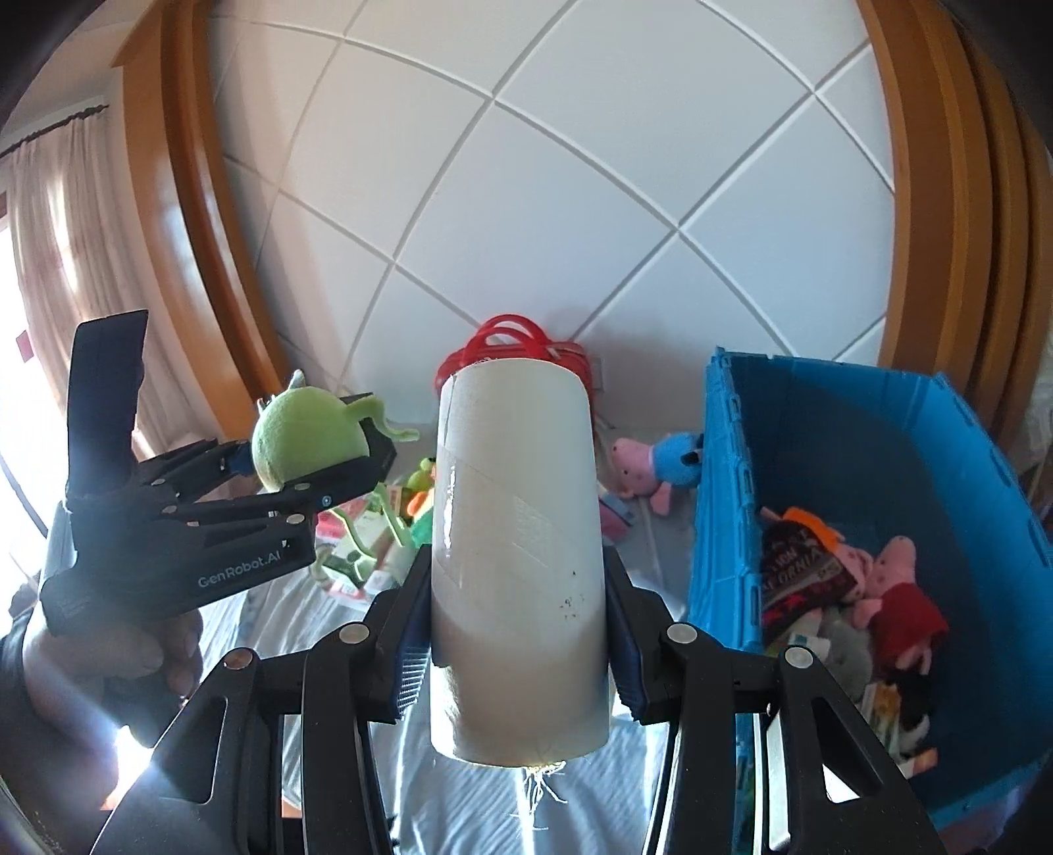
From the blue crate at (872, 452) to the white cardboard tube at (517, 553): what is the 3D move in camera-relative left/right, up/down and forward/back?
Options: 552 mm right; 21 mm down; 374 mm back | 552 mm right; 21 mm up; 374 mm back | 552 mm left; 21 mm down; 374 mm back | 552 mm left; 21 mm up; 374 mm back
552 mm left; 21 mm down; 374 mm back
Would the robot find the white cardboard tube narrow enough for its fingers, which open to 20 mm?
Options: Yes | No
No
